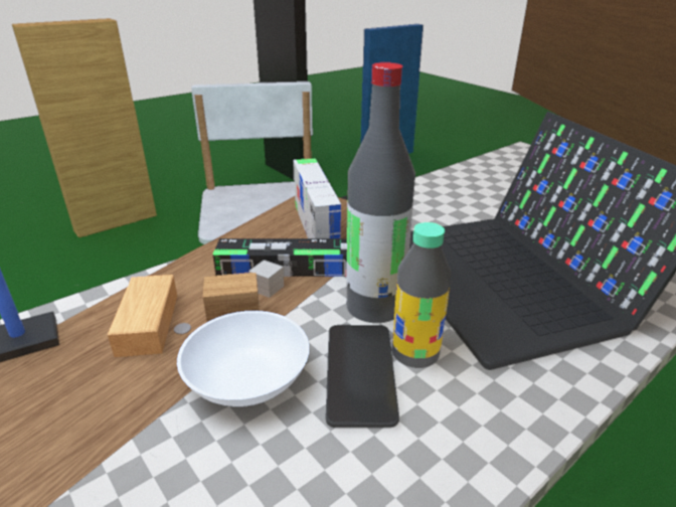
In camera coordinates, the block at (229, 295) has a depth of 0.591 m.
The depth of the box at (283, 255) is 0.701 m.
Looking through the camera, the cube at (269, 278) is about 0.663 m away.
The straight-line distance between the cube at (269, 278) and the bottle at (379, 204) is 0.197 m.
